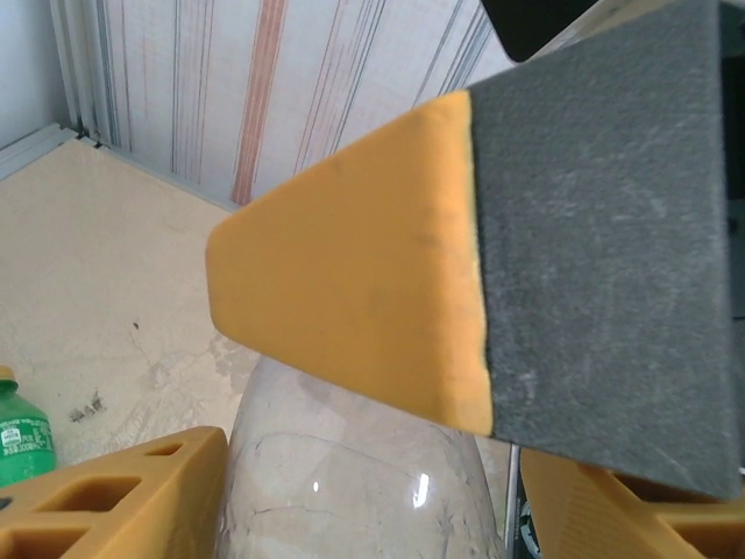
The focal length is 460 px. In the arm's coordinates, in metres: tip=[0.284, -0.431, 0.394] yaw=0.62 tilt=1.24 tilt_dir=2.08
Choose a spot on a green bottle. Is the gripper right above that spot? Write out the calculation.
Green bottle: pixel (23, 437)
Going straight down, the gripper lands at: (371, 442)
Gap right in the image ≈ -0.176 m
Gap up in the image ≈ 0.106 m
Image right, in the arm's axes = (cos(yaw), sin(yaw)) = (cos(0.62), sin(0.62)) = (0.814, 0.581)
Image up, in the arm's axes = (-sin(yaw), cos(yaw)) = (-0.581, 0.814)
Move = gap right × image right + gap up × image up = -0.176 × (0.814, 0.581) + 0.106 × (-0.581, 0.814) = (-0.205, -0.016) m
New position = tip + move = (0.284, -0.431) + (-0.205, -0.016) = (0.079, -0.447) m
Distance to move = √((-0.205)² + (-0.016)²) = 0.206 m
Lined up (within 0.02 m)? 0.206 ≥ 0.02, so no
